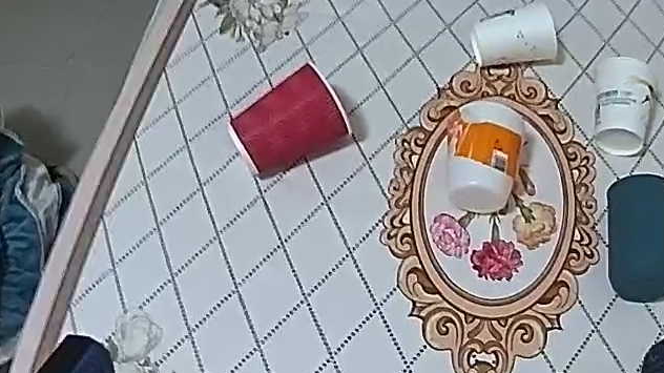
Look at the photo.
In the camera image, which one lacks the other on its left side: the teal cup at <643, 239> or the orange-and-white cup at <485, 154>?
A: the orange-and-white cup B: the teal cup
A: the orange-and-white cup
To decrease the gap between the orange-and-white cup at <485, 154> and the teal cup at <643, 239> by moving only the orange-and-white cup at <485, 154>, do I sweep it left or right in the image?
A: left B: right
B: right
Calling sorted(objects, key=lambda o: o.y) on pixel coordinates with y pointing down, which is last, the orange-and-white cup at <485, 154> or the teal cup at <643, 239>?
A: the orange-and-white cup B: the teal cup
B: the teal cup
